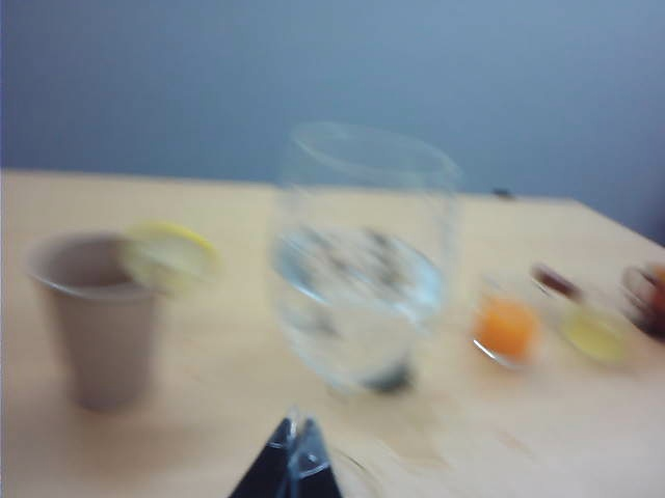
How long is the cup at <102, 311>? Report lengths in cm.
11.4
